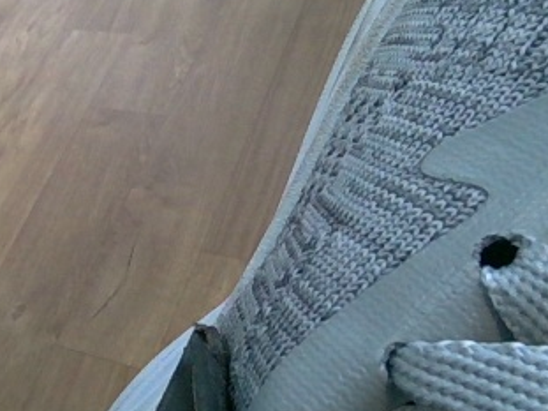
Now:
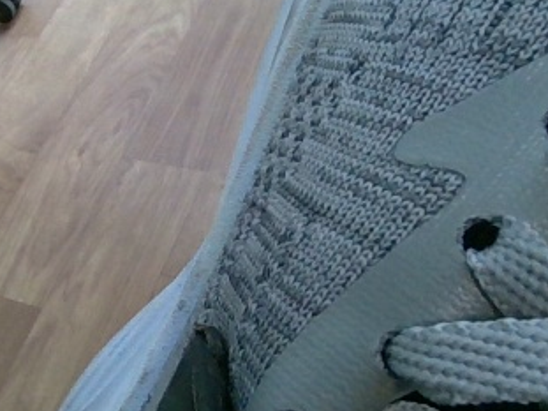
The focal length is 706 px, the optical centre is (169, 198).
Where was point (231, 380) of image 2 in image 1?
on the gripper
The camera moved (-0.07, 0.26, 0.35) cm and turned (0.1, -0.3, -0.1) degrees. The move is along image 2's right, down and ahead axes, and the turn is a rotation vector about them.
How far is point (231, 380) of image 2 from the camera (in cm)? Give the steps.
Same point in image 1: it moves with the camera, so can't triangulate
Estimated depth ~ 8.2 cm
